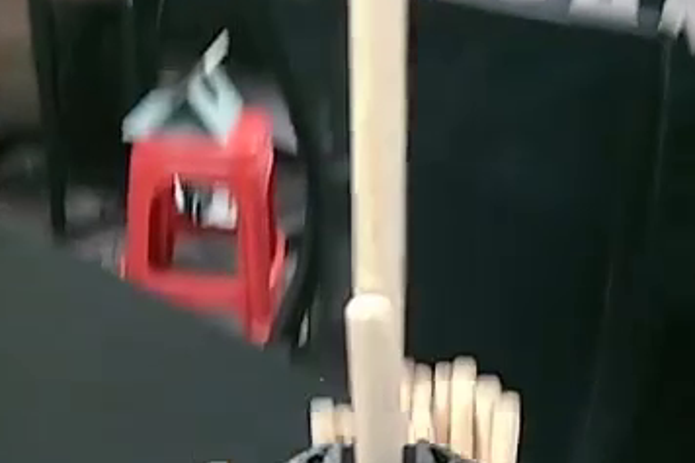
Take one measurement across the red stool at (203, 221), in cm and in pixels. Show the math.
True size: about 23.1 cm
Edge pixels: (127, 215), (277, 227)
Apparent size = sqrt((277 - 127)^2 + (227 - 215)^2) = 150 px
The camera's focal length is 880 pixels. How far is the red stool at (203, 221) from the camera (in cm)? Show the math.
Depth = focal length * true size / apparent size = 880 * 23.1 / 150 = 135.5 cm
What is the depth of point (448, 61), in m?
0.613
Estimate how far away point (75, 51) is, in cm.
176.5
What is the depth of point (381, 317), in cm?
12.1
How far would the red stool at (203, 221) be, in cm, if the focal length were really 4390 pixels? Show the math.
Depth = focal length * true size / apparent size = 4390 * 23.1 / 150 = 676.1 cm
